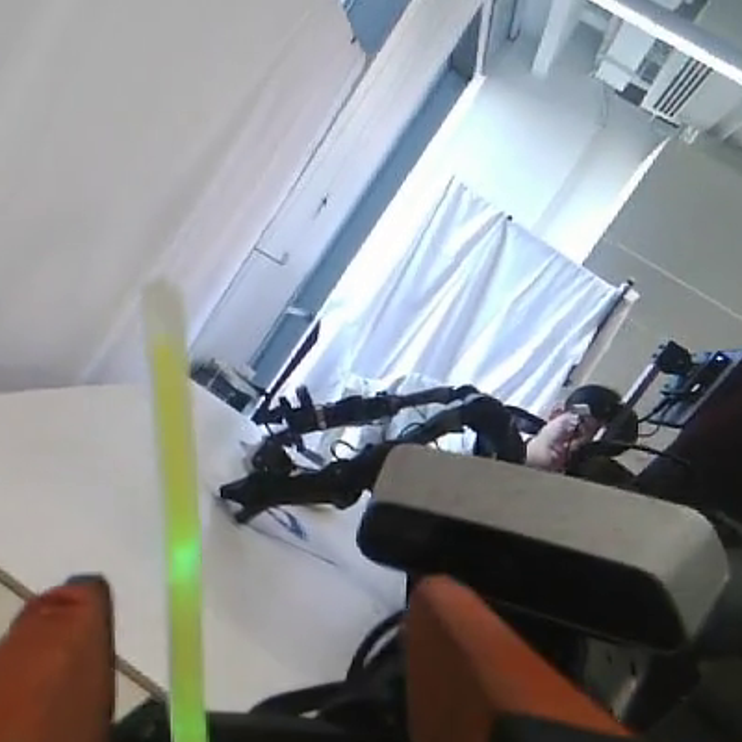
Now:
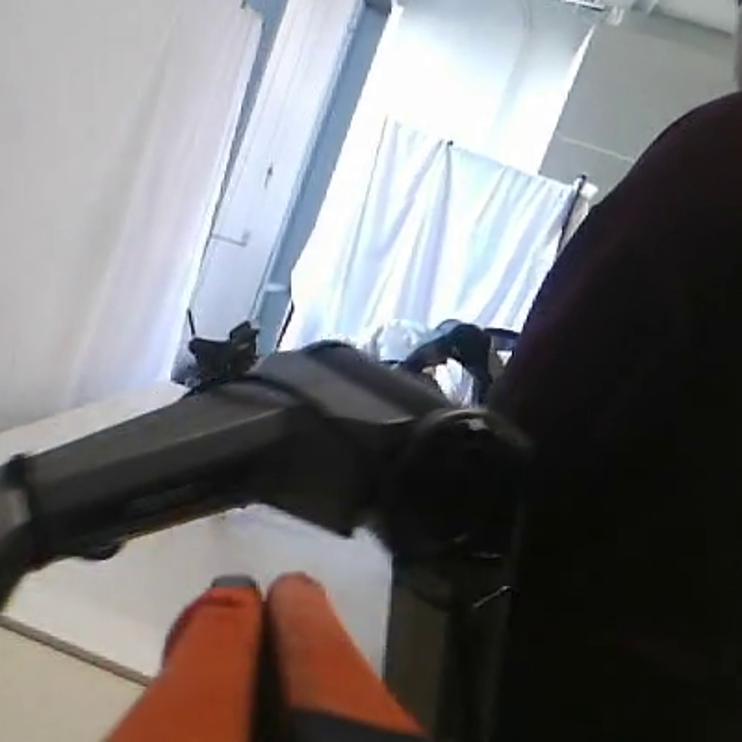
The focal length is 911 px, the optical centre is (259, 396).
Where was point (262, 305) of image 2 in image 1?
[280, 325]
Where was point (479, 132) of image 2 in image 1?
[534, 214]
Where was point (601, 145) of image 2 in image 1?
[649, 258]
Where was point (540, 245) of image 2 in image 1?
[573, 338]
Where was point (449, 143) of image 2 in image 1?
[508, 218]
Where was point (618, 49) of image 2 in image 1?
[684, 168]
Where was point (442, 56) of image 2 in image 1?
[514, 131]
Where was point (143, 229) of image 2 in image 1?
[205, 227]
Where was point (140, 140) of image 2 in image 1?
[226, 140]
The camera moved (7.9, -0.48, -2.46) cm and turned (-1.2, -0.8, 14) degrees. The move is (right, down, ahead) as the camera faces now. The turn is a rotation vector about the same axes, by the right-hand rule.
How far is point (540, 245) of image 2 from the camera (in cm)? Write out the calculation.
In image 1: (573, 338)
Lens distortion: small
Corrected for the turn = (573, 338) rotated by (1.2, 0.8, -14) degrees = (562, 242)
Parallax in x = 562 - 540 = 22 px
Pixels from centre = 562 - 259 = 303 px
Depth = (focal length · move right - pixels from centre · move ahead) / parallax = (911 · 7.9 - 303 · (-2.46)) / 22 = (7196.9 - (-745.38)) / 22 = 7942.28 / 22 = 361.0 cm
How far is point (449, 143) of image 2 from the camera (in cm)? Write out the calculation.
In image 1: (508, 218)
Lens distortion: small
Corrected for the turn = (508, 218) rotated by (1.2, 0.8, -14) degrees = (470, 141)
Parallax in x = 470 - 449 = 21 px
Pixels from centre = 470 - 259 = 211 px
Depth = (focal length · move right - pixels from centre · move ahead) / parallax = (911 · 7.9 - 211 · (-2.46)) / 21 = (7196.9 - (-519.06)) / 21 = 7715.96 / 21 = 367.4 cm
